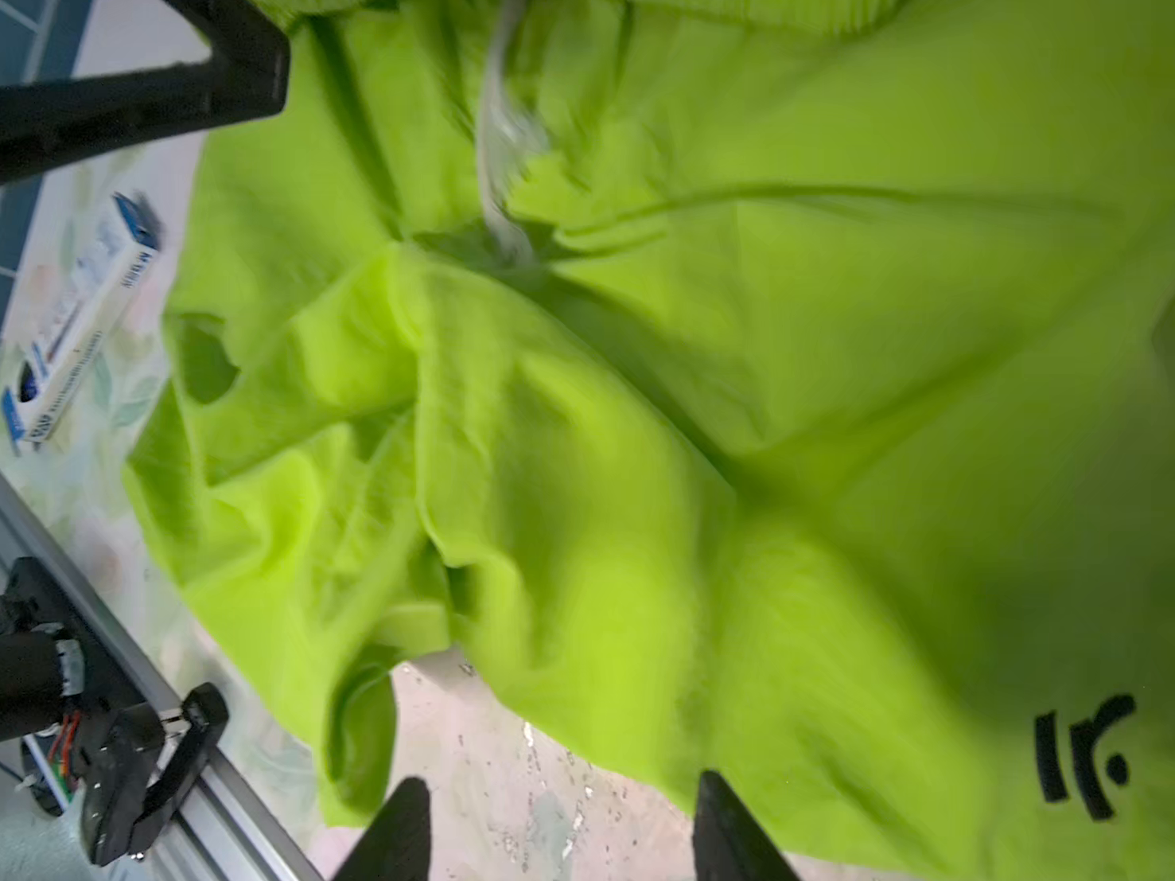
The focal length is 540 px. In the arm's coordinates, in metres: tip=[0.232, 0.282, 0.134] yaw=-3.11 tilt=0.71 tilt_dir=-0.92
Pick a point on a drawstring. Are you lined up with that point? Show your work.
Drawstring: at (497, 146)
Going straight down, the gripper lands at: (666, 684)
Gap right in the picture ≈ -0.067 m
Gap up in the picture ≈ 0.194 m
Picture right, in the arm's axes = (cos(yaw), sin(yaw)) = (cos(-3.11), sin(-3.11)) = (-1.000, -0.032)
Picture up, in the arm's axes = (-sin(yaw), cos(yaw)) = (0.032, -1.000)
Move = gap right * picture right + gap up * picture up = -0.067 * (-1.000, -0.032) + 0.194 * (0.032, -1.000) = (0.073, -0.192) m
Target = tip + move = (0.232, 0.282) + (0.073, -0.192) = (0.305, 0.090) m
Distance to move = sqrt(0.073^2 + (-0.192)^2) = 0.205 m
Lined up (within 0.02 m)? 0.205 >= 0.02, so no
